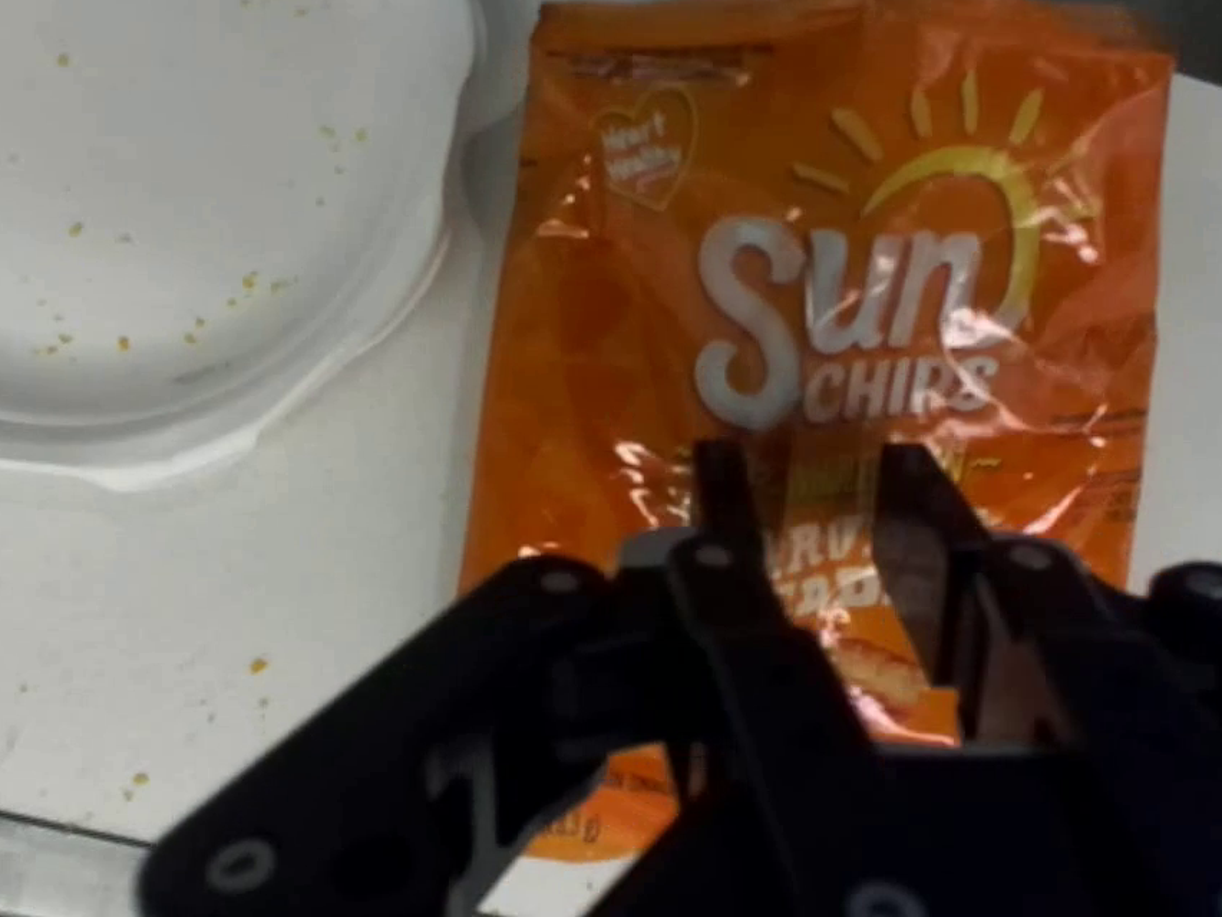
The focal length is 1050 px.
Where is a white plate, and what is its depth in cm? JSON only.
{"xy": [154, 65], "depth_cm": 20.2}
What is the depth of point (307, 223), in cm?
20.5
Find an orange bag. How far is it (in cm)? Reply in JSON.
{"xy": [829, 269], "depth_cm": 15.6}
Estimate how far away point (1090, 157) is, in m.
0.161
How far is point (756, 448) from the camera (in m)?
0.161
